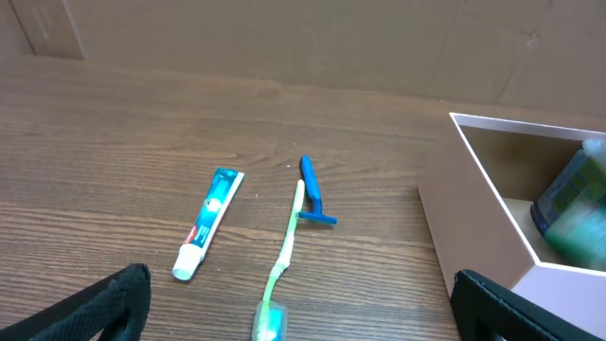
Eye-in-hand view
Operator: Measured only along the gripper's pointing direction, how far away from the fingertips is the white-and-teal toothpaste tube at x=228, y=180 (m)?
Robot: 0.231
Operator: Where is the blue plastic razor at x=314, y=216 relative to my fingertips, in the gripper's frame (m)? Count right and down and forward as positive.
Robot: 0.010, 0.107, 0.192
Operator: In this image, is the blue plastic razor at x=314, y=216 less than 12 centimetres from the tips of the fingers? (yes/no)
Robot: No.
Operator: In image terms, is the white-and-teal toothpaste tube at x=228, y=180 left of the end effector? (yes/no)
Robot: Yes.
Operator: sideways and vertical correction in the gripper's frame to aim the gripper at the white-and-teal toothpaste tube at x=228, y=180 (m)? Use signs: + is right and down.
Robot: -0.084, 0.086
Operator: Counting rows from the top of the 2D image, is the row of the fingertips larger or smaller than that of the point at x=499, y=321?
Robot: Smaller.
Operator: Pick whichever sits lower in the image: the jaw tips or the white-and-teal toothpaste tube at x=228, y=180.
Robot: The jaw tips.
